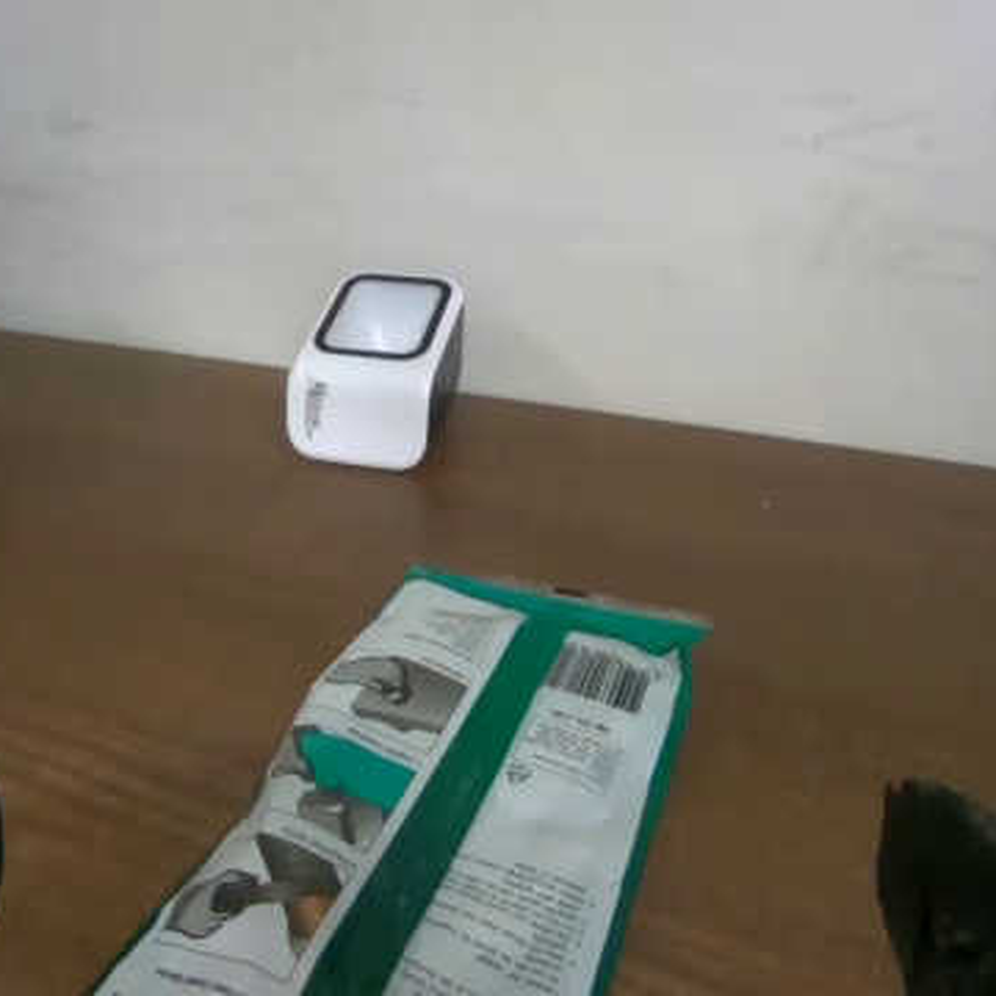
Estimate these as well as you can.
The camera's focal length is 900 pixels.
Prompt: The green package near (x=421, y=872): nearer than 40 centimetres to the end effector's fingertips? Answer yes or no.
Response: Yes.

